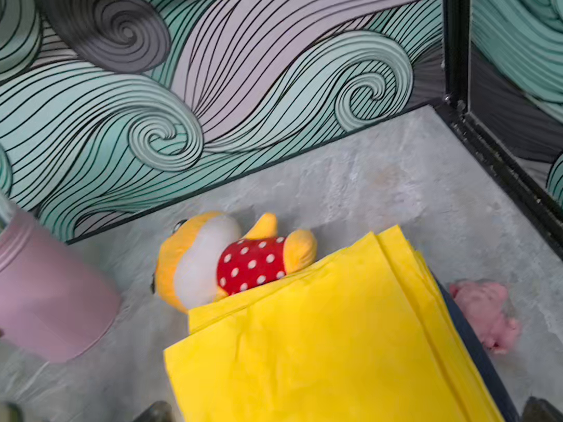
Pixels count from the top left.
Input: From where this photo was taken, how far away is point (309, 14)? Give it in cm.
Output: About 50.0 centimeters
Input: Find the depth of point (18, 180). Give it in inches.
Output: About 24.6 inches
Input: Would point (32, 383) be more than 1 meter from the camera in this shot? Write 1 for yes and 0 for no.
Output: 0
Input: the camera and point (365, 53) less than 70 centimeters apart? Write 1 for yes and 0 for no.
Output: 1
